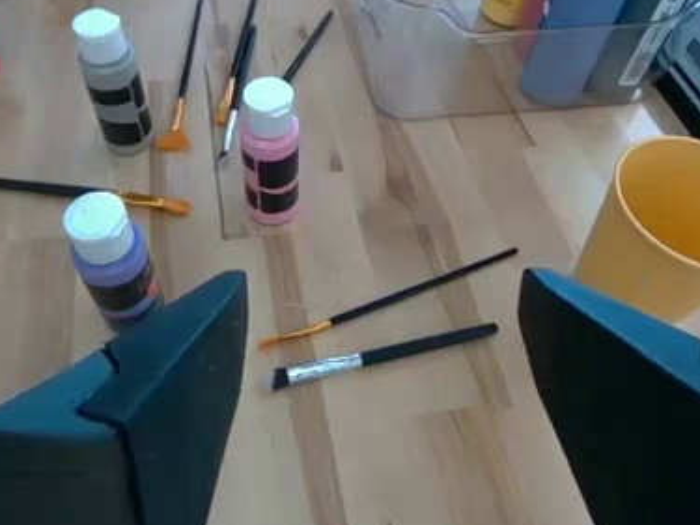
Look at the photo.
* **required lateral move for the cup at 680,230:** right
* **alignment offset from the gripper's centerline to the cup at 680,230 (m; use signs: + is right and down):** [0.179, 0.080]
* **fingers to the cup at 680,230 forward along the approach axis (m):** 0.213
